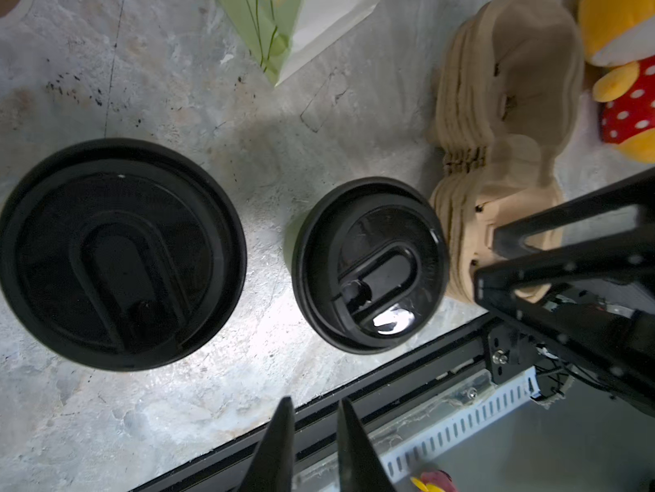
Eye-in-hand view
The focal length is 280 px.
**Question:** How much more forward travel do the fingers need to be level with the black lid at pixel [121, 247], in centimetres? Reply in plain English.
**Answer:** The black lid at pixel [121, 247]: 2.9 cm.

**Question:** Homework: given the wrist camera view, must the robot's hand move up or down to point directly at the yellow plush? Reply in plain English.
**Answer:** I'd say up.

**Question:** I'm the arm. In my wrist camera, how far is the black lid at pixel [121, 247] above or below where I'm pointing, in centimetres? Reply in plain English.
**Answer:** Just 4.5 cm up.

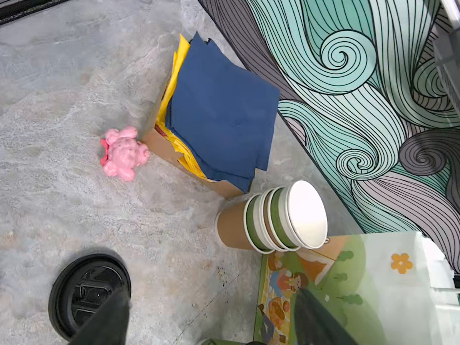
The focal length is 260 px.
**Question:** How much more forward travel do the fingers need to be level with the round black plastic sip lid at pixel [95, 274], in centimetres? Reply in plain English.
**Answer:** The round black plastic sip lid at pixel [95, 274]: 15.2 cm.

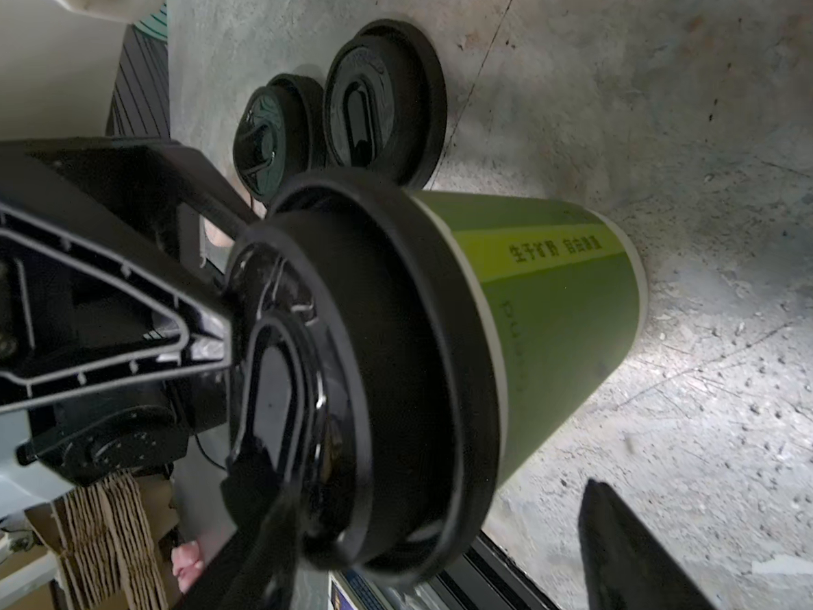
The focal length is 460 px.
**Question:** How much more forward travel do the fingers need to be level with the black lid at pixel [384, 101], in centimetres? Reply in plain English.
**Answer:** The black lid at pixel [384, 101]: 16.5 cm.

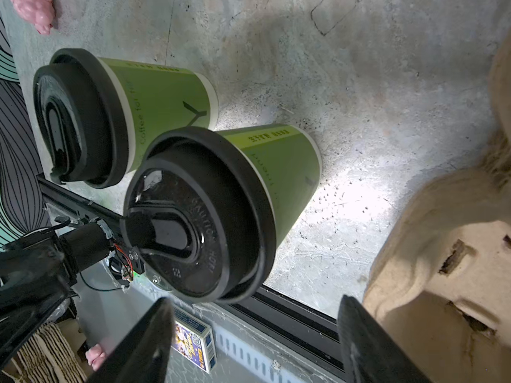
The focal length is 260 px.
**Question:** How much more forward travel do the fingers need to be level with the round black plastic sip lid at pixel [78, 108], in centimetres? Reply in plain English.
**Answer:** The round black plastic sip lid at pixel [78, 108]: 8.4 cm.

